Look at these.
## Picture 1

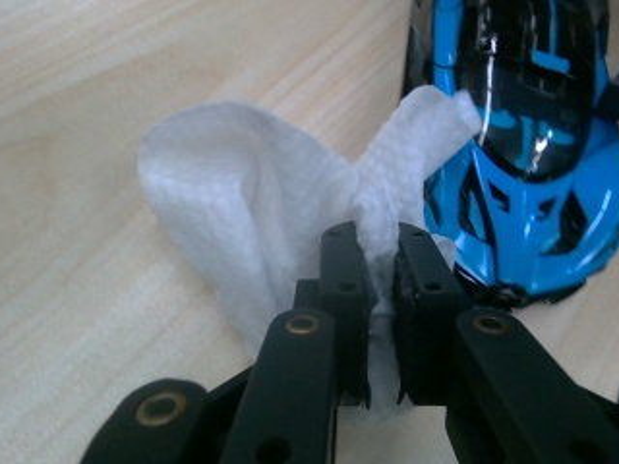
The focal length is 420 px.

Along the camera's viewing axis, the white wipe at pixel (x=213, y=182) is 0.086 m out.
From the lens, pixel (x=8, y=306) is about 0.104 m away.
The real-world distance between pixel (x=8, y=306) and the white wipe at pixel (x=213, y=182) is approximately 0.063 m.
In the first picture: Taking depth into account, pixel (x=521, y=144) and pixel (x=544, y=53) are 0.025 m apart.
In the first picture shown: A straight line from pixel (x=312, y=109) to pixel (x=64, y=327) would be 0.093 m long.
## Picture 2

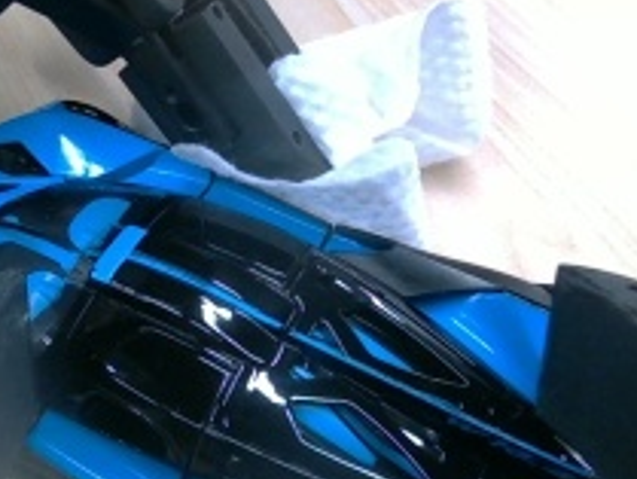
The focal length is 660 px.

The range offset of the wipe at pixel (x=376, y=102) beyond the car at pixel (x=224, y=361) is 0.057 m.
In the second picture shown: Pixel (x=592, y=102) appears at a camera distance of 0.188 m.
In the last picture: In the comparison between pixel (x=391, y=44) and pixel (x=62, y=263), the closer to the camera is pixel (x=62, y=263).
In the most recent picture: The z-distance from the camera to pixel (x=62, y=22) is 0.113 m.
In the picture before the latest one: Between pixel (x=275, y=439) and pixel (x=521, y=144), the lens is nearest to pixel (x=275, y=439).
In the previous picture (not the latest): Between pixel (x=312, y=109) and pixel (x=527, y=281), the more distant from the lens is pixel (x=312, y=109).
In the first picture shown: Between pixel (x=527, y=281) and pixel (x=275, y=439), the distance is 0.086 m.
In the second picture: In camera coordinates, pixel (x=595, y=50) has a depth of 0.203 m.
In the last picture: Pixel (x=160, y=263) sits 0.100 m from the camera.
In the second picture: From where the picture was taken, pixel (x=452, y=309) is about 0.111 m away.
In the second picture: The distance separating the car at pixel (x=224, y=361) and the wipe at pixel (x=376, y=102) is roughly 0.079 m.
